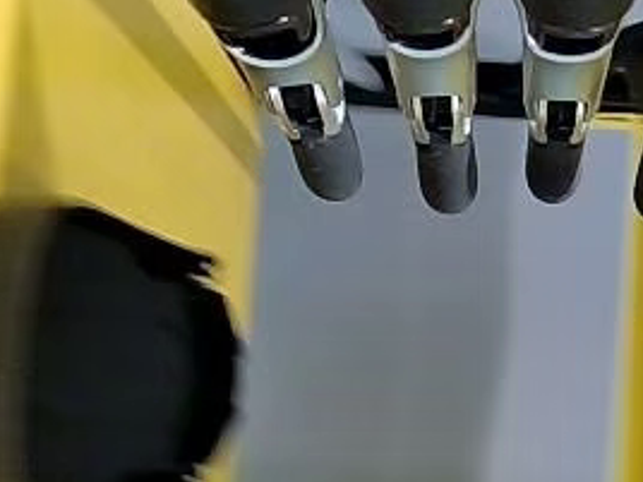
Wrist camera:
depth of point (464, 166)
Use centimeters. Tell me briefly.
In camera coordinates, point (464, 166) has a depth of 18.3 centimeters.
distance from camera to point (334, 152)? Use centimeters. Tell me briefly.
The range from the camera to point (334, 152) is 16.9 centimeters.
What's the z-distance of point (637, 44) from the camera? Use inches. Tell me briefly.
The depth of point (637, 44) is 2.6 inches.
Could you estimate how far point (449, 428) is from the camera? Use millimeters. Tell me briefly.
Point (449, 428) sits 868 millimeters from the camera.
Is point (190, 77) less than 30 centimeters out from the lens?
no
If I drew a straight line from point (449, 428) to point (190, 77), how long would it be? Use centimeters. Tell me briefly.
From point (449, 428) to point (190, 77) it is 54.7 centimeters.
